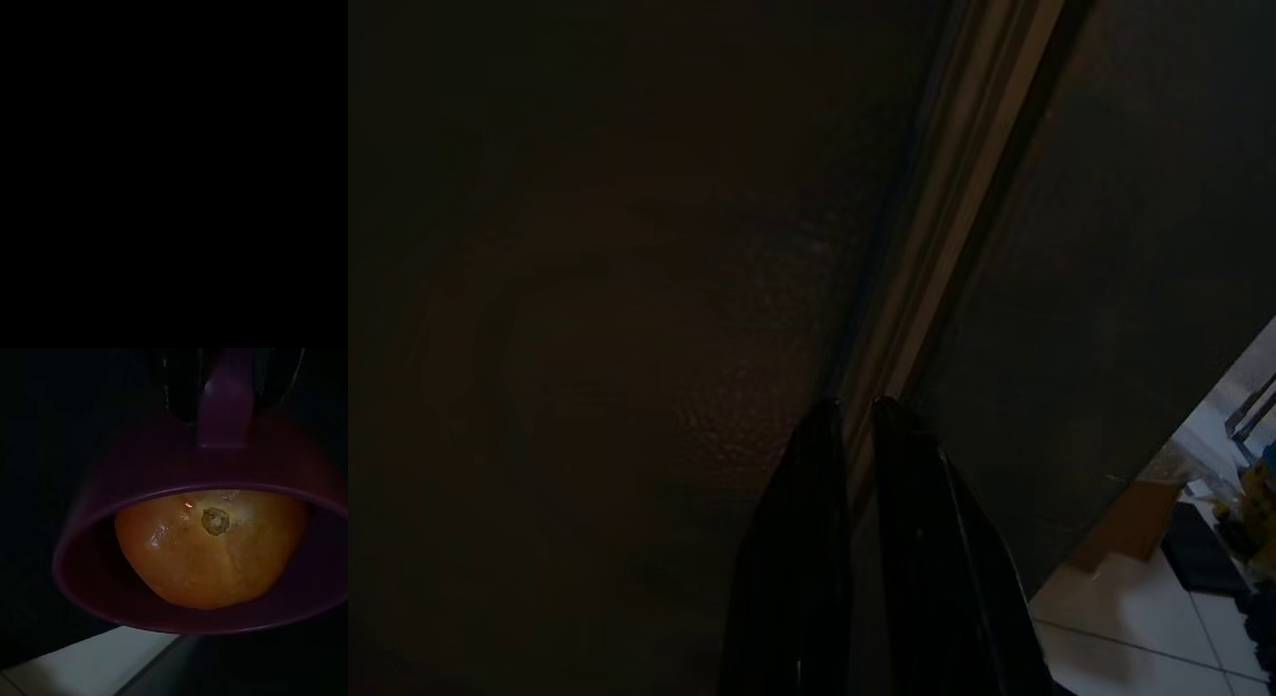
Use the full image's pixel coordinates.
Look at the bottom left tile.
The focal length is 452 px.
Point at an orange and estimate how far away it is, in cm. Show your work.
Location: (210, 547)
Edge pixels: (125, 556), (300, 543)
Size in pixels = √((300 - 125)² + (556 - 543)²) = 175 px
Physical size ≈ 5.7 cm
Distance = focal length · physical size / size in pixels = 452 · 5.7 / 175 = 14.7 cm
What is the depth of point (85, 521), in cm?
10.5
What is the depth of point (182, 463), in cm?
9.5
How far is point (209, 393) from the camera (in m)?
0.087
